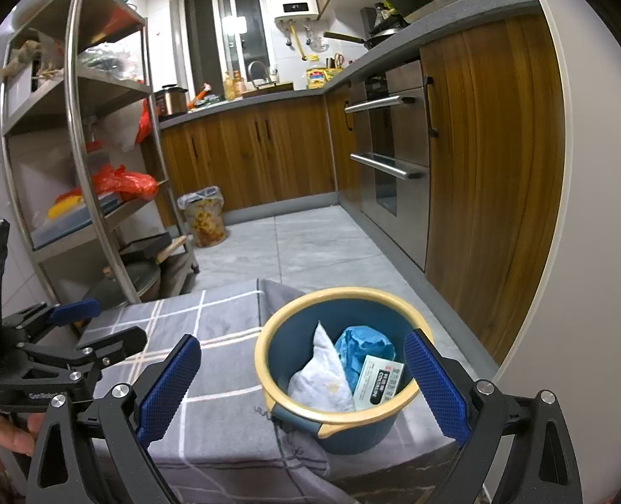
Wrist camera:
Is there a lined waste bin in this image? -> Yep.
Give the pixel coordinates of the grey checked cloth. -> (215, 335)
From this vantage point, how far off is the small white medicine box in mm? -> 395
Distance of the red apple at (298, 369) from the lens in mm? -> Not found.
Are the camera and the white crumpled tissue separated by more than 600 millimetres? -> Nope.
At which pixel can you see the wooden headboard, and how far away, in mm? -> Not in this picture.
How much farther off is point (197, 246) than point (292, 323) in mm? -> 994
